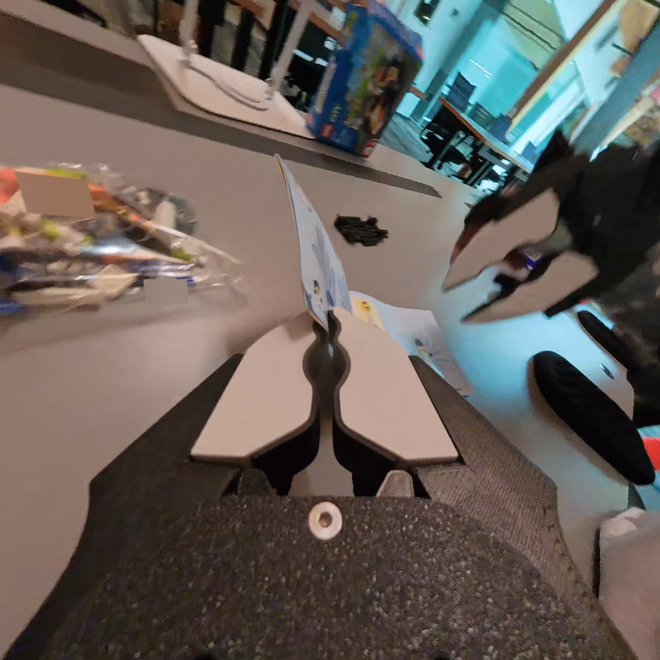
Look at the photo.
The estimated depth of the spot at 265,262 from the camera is 244 mm.
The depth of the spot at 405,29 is 409 mm.
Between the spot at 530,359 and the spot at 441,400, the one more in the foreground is the spot at 441,400.
